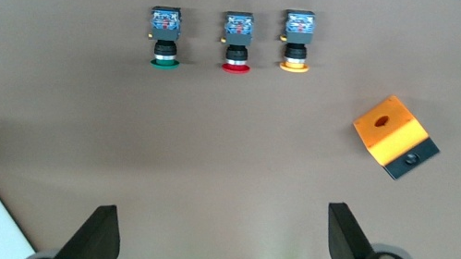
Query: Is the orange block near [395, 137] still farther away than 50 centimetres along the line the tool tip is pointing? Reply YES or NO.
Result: NO
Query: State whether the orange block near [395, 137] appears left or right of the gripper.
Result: right
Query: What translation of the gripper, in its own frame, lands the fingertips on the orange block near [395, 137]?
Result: right 20.2 centimetres, down 4.6 centimetres, forward 28.3 centimetres
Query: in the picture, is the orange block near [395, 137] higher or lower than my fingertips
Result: higher
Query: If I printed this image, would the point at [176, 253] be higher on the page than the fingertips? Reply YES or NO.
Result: NO
